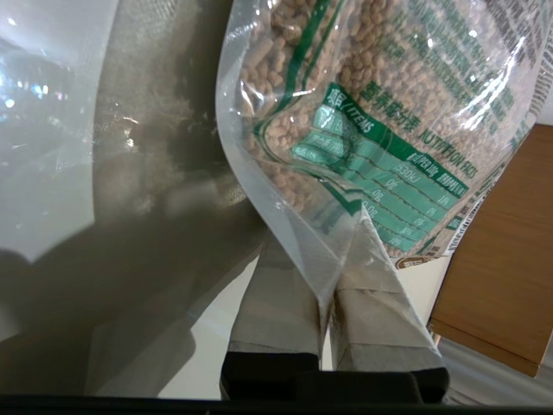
From the viewpoint of this photo, the spot at (96, 60) is 7.9 inches away.
The z-distance from the camera to the spot at (10, 149) is 7.4 inches.
The distance between the camera and the spot at (127, 258) comes out to 10.4 inches.
In camera coordinates, the spot at (34, 385) has a depth of 9.7 inches.
As the crow flies, the spot at (34, 385) to the spot at (96, 60) is 8.3 inches.
The spot at (22, 108) sits 7.2 inches from the camera.
The spot at (37, 128) appears at a camera distance of 7.6 inches.
